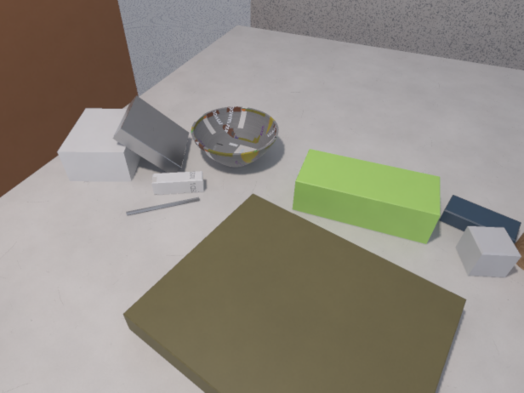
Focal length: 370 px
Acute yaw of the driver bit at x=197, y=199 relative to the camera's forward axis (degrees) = 70
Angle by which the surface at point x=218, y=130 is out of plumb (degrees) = 39
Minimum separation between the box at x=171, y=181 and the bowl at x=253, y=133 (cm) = 1.8
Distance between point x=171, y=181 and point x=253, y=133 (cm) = 12.5
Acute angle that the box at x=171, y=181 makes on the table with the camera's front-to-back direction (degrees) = 82
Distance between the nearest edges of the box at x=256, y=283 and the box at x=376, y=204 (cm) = 2.3
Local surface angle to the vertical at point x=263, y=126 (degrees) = 32
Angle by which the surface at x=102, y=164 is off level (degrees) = 90
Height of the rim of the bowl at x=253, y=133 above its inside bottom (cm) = 3.0
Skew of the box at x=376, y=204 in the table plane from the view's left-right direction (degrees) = 19
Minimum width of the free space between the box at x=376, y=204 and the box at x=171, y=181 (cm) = 9.6
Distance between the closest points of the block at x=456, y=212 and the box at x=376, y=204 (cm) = 1.1
